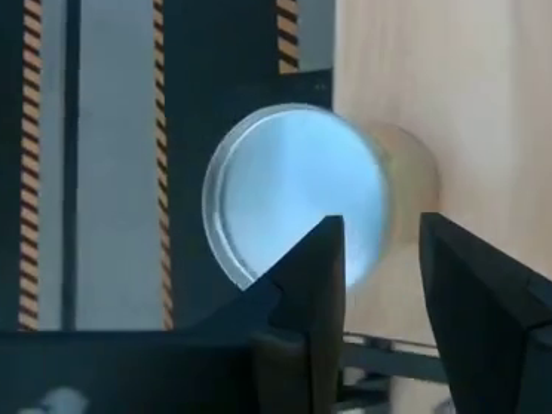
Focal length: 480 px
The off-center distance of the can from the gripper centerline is 20 millimetres left.
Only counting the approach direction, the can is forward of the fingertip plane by 47 millimetres.
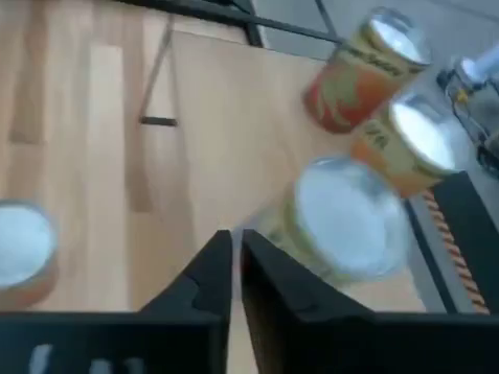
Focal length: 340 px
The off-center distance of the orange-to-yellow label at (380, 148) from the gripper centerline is 113 millimetres right.
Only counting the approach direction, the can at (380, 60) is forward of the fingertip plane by 198 millimetres.
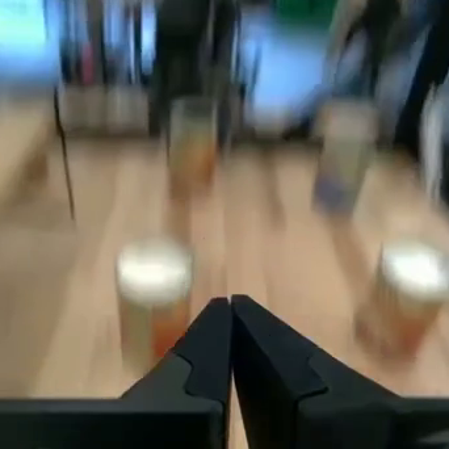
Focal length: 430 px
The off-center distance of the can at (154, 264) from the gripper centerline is 39 millimetres left.
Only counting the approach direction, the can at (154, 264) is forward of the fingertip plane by 218 millimetres.
